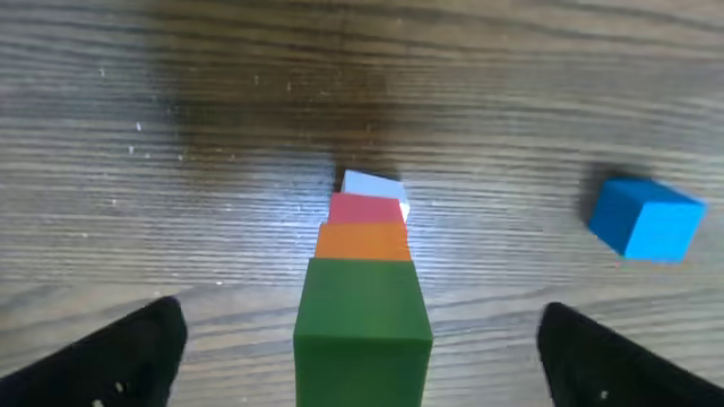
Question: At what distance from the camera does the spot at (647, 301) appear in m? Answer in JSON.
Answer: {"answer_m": 0.196}

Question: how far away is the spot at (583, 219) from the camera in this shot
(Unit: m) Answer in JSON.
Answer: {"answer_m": 0.175}

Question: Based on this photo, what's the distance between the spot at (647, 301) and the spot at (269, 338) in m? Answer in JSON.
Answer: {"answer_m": 0.203}

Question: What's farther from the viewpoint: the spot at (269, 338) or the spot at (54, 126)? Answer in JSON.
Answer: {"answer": "spot at (269, 338)"}

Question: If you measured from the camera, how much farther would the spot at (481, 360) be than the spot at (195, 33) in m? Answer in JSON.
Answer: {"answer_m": 0.070}

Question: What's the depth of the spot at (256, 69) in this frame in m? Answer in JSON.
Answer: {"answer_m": 0.146}

